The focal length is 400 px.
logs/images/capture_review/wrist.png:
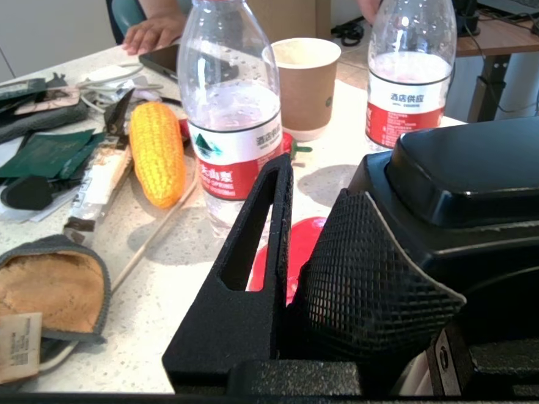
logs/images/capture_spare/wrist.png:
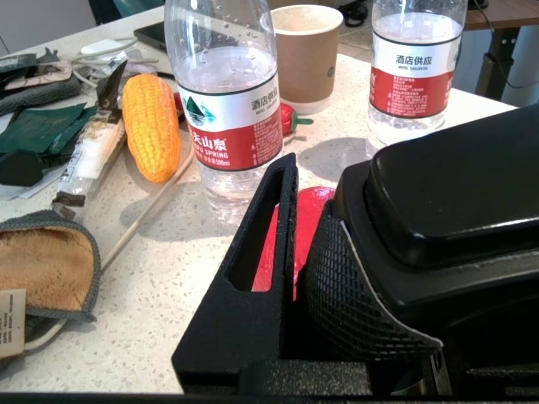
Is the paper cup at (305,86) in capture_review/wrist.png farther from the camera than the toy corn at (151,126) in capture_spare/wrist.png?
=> Yep.
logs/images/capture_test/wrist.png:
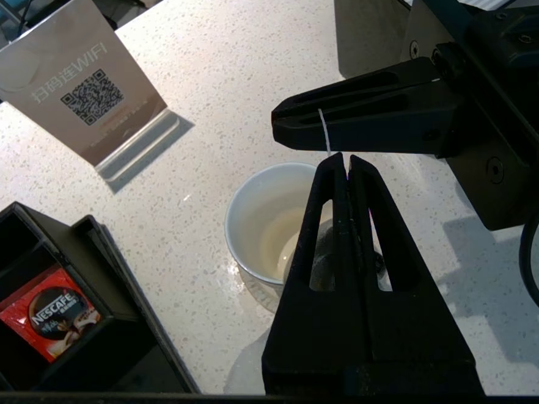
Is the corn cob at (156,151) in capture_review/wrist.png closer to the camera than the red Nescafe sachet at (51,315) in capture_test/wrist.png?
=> Nope.
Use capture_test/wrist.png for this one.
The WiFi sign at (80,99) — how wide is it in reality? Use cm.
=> 9.8
